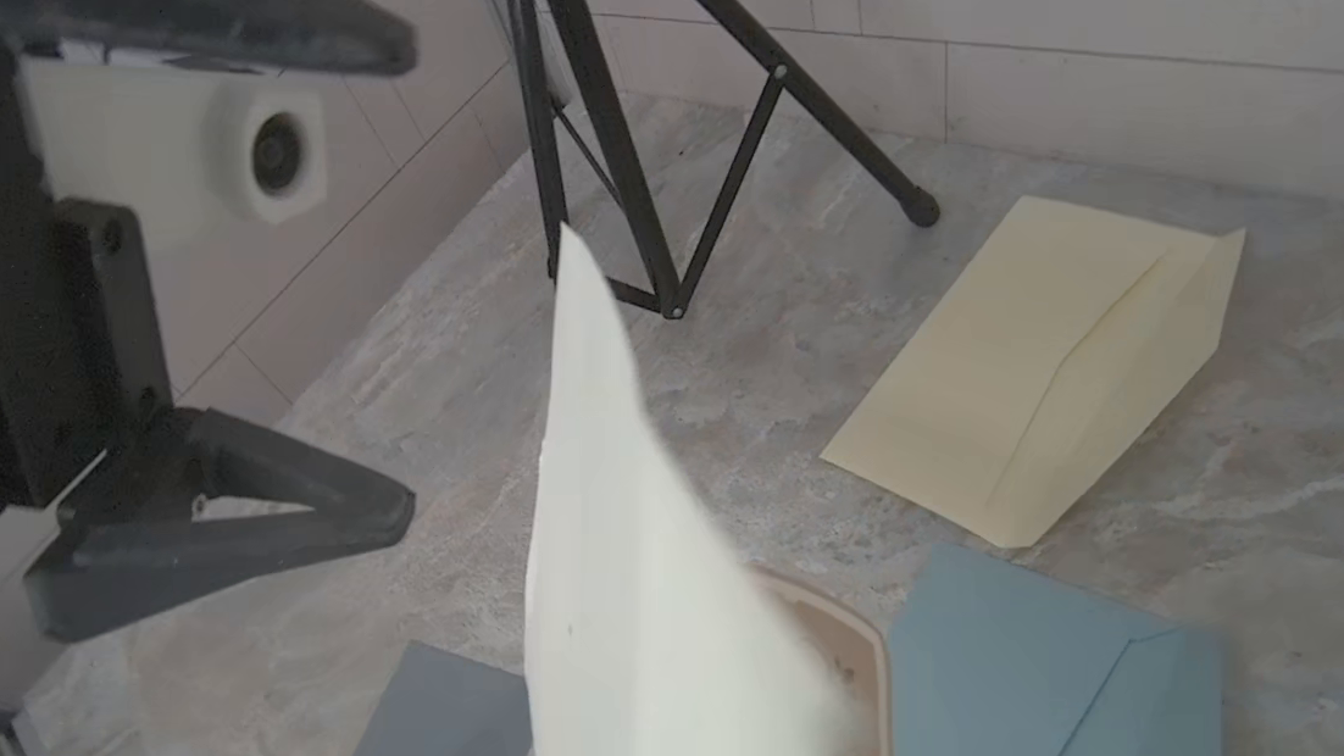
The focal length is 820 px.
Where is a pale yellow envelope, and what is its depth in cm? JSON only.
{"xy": [1071, 332], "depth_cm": 46.9}
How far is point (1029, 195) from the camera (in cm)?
53.1
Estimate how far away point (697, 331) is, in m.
0.582
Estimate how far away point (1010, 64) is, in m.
0.519
